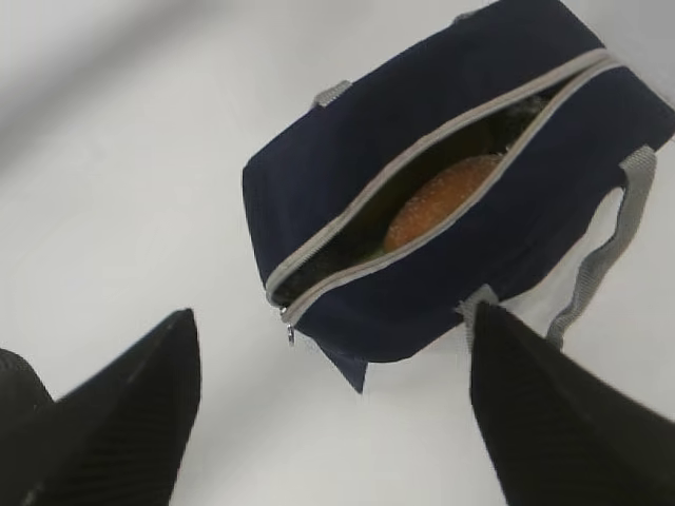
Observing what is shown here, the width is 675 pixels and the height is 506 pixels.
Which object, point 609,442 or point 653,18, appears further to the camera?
point 653,18

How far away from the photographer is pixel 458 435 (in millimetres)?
401

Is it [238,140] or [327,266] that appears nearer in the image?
[327,266]

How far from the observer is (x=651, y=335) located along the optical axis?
0.425 m

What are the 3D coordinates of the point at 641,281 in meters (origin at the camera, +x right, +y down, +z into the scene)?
(0.256, 0.041, 0.443)

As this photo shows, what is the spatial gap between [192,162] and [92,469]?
461mm

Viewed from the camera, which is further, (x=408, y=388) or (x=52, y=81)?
(x=52, y=81)

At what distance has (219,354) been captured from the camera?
434 mm

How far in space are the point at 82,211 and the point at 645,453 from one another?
51.4cm

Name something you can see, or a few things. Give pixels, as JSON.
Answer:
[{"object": "bag", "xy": [454, 201]}]

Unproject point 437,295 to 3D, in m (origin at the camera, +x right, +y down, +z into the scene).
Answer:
(0.049, 0.031, 0.263)

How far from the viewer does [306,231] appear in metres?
0.274

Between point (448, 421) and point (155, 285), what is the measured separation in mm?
273

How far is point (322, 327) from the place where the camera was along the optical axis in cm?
27.5

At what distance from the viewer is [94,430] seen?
0.072 m

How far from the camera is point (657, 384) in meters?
0.410

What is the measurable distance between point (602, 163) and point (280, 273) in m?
0.178

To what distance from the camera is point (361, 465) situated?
395 millimetres
